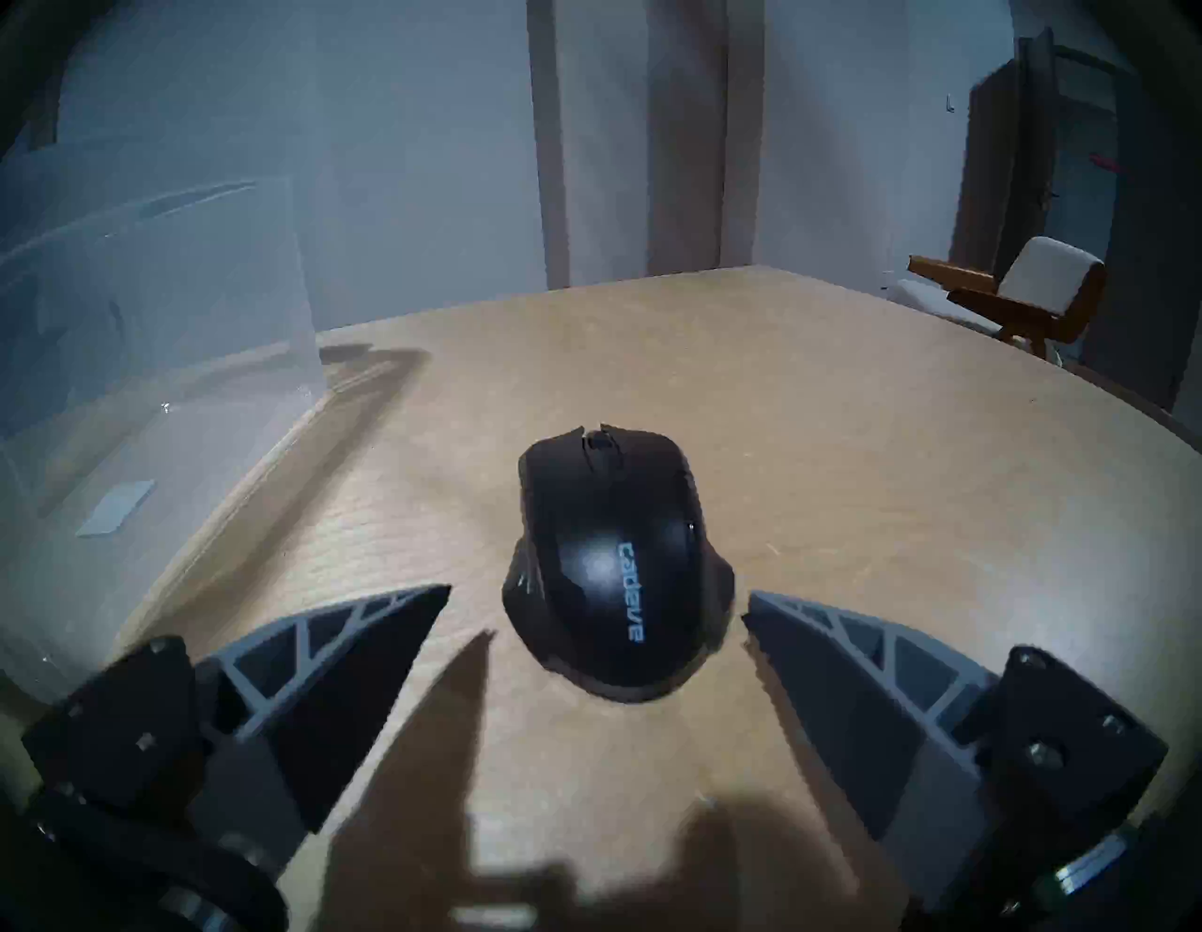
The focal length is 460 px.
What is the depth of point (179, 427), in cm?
16.5
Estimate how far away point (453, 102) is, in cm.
101.7
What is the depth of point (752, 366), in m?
0.31
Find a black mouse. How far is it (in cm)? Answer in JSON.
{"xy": [620, 594], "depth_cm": 12.0}
